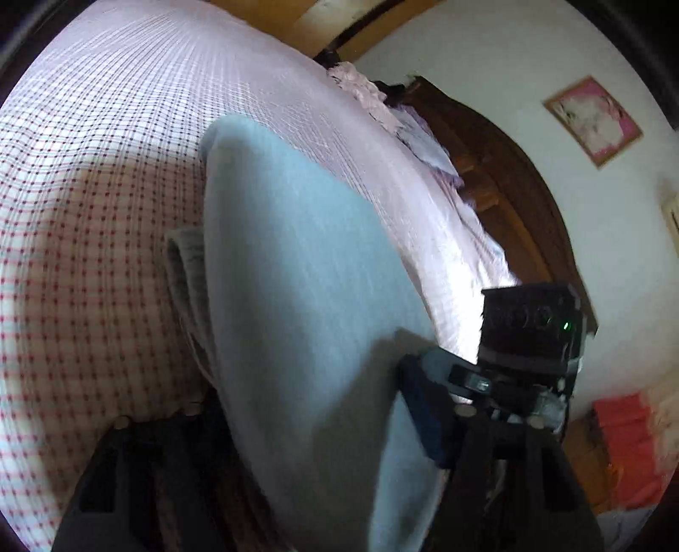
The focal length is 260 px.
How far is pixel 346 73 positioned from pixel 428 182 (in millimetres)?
891

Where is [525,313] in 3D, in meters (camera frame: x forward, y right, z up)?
(0.148, 0.140, -0.016)

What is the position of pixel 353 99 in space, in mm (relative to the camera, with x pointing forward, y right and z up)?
(885, 104, 809)

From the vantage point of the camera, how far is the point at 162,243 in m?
0.101

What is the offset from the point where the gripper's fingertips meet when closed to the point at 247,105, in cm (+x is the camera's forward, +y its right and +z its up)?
(9.0, -8.7, 23.6)

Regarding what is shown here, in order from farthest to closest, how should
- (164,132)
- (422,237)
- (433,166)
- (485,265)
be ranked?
(433,166)
(485,265)
(422,237)
(164,132)

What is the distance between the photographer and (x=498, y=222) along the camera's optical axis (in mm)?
1171

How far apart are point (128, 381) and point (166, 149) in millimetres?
135

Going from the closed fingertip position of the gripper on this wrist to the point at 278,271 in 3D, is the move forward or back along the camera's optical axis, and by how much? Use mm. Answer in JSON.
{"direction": "back", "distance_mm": 41}

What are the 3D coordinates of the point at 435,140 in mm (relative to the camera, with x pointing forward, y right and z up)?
(1359, 680, 961)

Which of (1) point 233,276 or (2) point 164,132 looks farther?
(2) point 164,132

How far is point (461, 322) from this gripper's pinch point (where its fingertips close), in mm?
332

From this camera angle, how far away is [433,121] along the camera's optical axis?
4.730 ft

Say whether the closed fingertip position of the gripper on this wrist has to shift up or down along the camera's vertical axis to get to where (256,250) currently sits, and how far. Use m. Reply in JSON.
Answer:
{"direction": "up", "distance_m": 0.049}

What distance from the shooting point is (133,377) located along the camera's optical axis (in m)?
0.070

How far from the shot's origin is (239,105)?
20.7 centimetres

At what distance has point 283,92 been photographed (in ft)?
1.055

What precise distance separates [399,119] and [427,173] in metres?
0.747

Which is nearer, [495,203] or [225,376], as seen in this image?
[225,376]

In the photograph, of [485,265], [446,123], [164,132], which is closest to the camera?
[164,132]

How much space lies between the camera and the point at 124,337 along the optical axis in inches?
2.87

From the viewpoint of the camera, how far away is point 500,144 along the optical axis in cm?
118.1

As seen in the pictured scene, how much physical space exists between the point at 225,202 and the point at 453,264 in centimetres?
53.0

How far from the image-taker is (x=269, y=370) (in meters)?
0.078

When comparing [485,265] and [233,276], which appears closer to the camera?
[233,276]

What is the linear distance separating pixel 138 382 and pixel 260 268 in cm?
6.1

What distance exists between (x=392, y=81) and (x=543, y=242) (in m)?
1.851
